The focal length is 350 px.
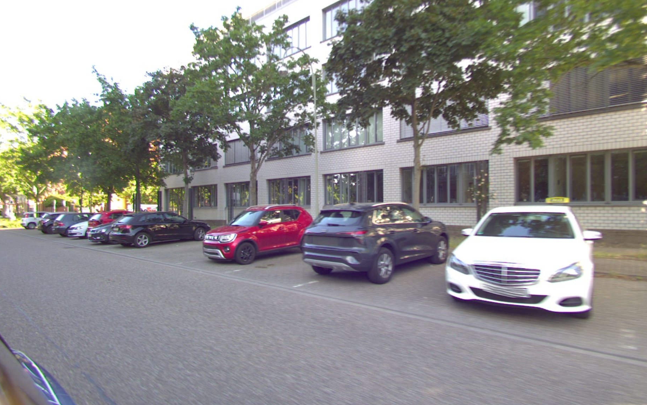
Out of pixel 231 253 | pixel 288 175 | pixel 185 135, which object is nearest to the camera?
pixel 231 253

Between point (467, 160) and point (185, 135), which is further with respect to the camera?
point (185, 135)

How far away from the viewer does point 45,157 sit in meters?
28.5

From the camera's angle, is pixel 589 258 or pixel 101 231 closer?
pixel 589 258

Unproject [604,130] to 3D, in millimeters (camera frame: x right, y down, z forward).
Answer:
(10748, -2646, 13441)

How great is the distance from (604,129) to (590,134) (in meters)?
0.43

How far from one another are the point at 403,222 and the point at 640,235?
7.92m

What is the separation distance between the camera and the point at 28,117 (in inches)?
1372

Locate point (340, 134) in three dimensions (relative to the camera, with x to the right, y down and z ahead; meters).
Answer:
(1.10, -4.16, 22.10)

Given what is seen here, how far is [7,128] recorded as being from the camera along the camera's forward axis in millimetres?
35955

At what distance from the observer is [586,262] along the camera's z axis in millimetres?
4548

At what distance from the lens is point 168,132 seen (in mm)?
19872

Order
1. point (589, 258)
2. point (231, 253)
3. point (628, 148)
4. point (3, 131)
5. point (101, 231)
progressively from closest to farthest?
point (589, 258), point (231, 253), point (628, 148), point (101, 231), point (3, 131)

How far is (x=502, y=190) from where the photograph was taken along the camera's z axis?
51.6ft

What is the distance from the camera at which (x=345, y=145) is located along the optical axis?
22207 millimetres

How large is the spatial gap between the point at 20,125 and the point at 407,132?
121 ft

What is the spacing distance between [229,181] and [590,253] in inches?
1083

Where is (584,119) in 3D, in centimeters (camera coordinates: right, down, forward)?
(1022, -315, 1381)

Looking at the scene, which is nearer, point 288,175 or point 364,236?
point 364,236

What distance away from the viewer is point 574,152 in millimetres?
14205

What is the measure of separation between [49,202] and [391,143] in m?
65.5

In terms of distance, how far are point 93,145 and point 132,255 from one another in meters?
14.9

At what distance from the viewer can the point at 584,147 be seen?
13802 mm
